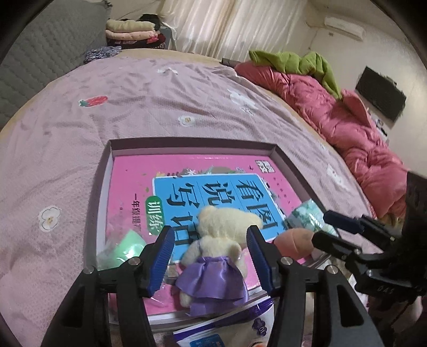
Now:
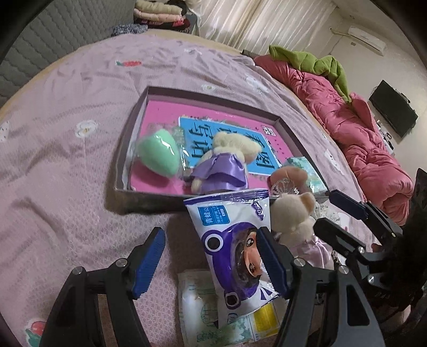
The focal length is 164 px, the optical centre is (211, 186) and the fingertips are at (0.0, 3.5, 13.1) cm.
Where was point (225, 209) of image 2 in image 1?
[220, 338]
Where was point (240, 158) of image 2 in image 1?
[234, 258]
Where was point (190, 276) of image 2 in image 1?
out of view
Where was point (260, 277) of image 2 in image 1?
out of view
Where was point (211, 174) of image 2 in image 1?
[200, 295]
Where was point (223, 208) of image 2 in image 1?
[218, 337]
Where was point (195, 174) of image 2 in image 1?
[181, 286]
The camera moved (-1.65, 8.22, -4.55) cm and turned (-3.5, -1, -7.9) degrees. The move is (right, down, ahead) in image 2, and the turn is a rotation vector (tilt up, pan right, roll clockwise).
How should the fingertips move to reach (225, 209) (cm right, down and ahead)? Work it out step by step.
Match in image 1: (220, 338)
Lens distortion: too large to triangulate
Estimated depth ≈ 12.6 cm
Right of the camera = (x − centre x) × depth / focal length = (225 − 211) × 12.6 / 164 = 1.1 cm
Down from the camera = (y − centre y) × depth / focal length = (209 − 186) × 12.6 / 164 = 1.8 cm
From the fingertips = (right, down, depth) − fingertips = (1.1, 1.8, 12.6) − (0.0, 3.5, 13.1) = (1.1, -1.7, -0.5) cm
Between the fingers? maybe
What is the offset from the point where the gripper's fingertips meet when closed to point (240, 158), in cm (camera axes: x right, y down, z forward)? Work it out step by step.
Match in image 1: (234, 258)
Lens distortion: small
With the camera's turn undone = (234, 258) rotated by (3.5, 1, 7.9) degrees = (227, 249)
Shift in y = 249 − 158 = 91 px
Pixels from centre = 249 − 186 = 63 px
Depth = (focal length × move down − pixels from centre × move ahead) / shift = (164 × 8.22 − 63 × (-4.55)) / 91 = (1348.08 − (-286.65)) / 91 = 1634.73 / 91 = 18.0 cm
Right of the camera = (x − centre x) × depth / focal length = (240 − 211) × 18.0 / 164 = 3.2 cm
Down from the camera = (y − centre y) × depth / focal length = (158 − 186) × 18.0 / 164 = -3.1 cm
From the fingertips = (right, down, depth) − fingertips = (3.2, -3.1, 18.0) − (0.0, 3.5, 13.1) = (3.2, -6.6, 4.9) cm
Between the fingers? no
